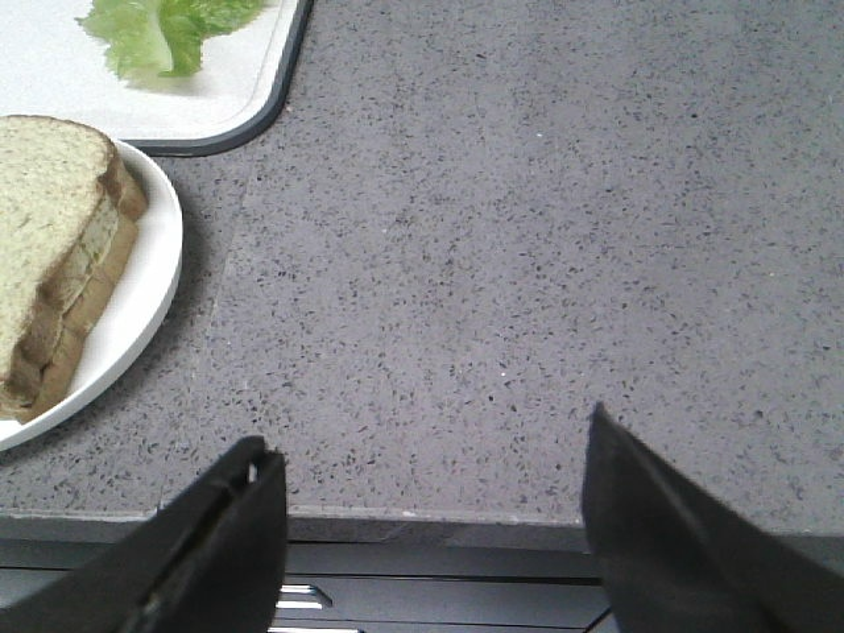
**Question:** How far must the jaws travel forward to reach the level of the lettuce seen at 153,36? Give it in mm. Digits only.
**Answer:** 304

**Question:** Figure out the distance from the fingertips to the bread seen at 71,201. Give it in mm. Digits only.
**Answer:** 245

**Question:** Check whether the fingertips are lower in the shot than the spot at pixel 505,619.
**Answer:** no

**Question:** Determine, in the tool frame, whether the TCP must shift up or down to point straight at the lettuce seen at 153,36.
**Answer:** up

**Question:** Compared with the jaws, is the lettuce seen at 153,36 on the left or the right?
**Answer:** left

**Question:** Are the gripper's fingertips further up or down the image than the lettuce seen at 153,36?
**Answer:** down

